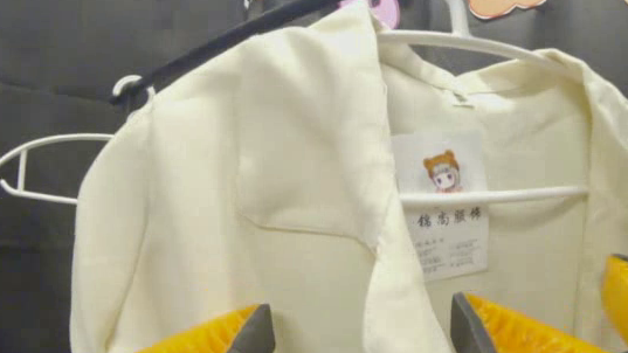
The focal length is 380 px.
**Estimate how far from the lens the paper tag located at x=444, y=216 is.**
8.0 inches

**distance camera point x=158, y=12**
40.4 inches

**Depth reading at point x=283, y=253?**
6.8 inches

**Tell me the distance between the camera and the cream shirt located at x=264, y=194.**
6.8 inches

